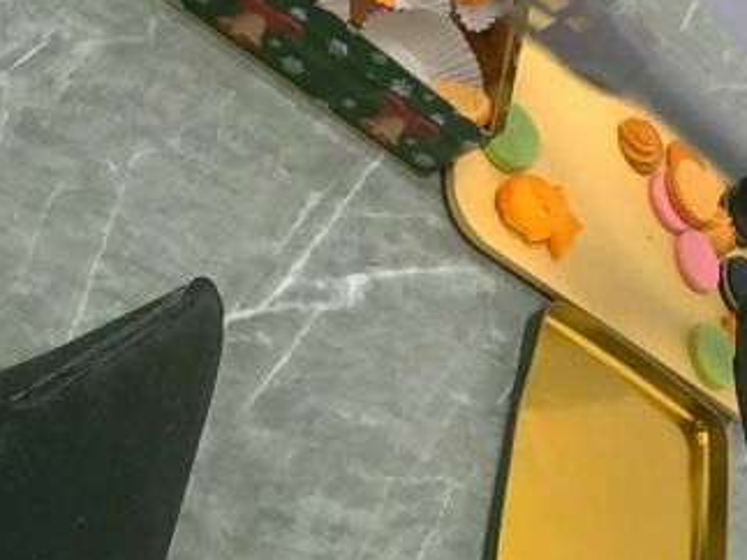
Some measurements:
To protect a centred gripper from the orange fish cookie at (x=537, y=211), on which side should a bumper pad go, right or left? right
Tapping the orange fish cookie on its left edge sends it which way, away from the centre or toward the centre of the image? away from the centre
